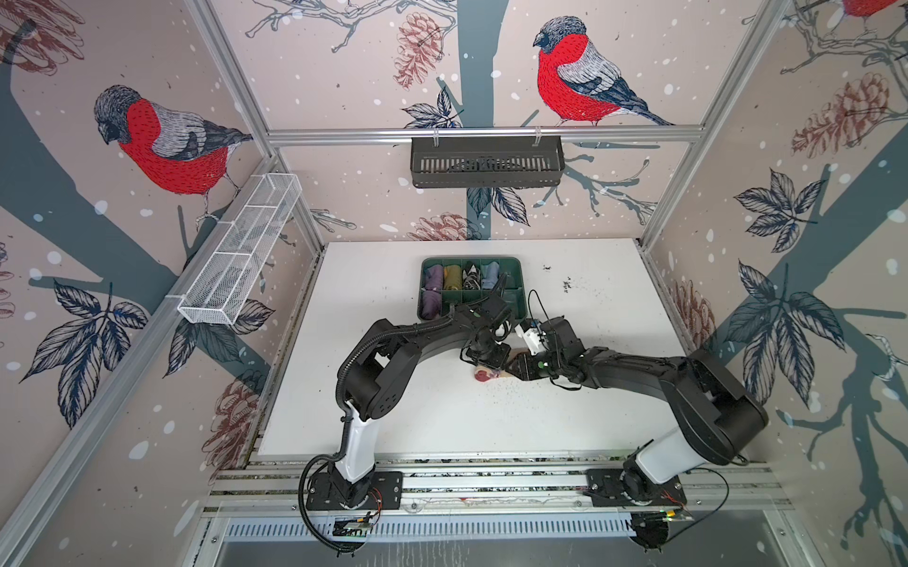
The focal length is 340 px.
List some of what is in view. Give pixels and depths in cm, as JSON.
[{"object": "purple striped sock", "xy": [431, 301], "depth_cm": 98.0}, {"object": "black hanging wire basket", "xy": [535, 165], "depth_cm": 94.4}, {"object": "rolled purple sock", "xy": [433, 275], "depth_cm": 106.0}]
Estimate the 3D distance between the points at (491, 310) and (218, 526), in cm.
72.5
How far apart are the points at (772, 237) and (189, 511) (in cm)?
133.4
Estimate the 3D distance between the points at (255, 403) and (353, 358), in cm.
58.0
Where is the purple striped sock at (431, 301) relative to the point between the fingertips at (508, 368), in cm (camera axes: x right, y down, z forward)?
-21.1, -16.9, 8.0
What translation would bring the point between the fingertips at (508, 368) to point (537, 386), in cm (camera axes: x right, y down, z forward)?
7.5, 4.6, -0.4
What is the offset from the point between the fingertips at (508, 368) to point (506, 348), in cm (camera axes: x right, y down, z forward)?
-1.5, -6.6, -7.0
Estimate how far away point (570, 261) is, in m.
1.181
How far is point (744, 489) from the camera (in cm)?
75.5
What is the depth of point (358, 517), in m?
0.720
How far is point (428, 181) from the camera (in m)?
0.929
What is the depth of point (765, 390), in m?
0.768
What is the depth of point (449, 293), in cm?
102.6
